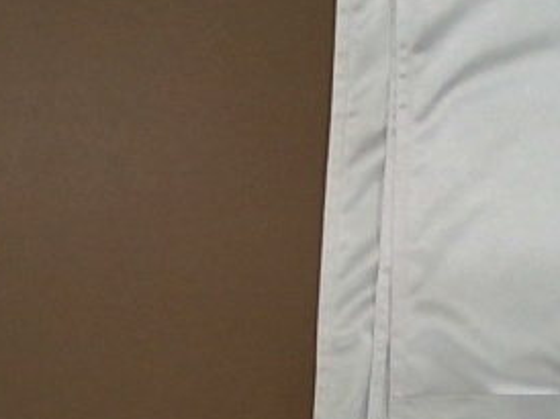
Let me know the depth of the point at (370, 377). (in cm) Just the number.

58.9

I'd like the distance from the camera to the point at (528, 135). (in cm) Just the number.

58.6

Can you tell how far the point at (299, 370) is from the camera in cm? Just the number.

59.1

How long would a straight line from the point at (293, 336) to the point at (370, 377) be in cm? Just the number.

6.5

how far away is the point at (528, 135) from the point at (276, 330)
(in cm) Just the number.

23.5

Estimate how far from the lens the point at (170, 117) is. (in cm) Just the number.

58.7

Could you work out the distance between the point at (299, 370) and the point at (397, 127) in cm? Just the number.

19.5

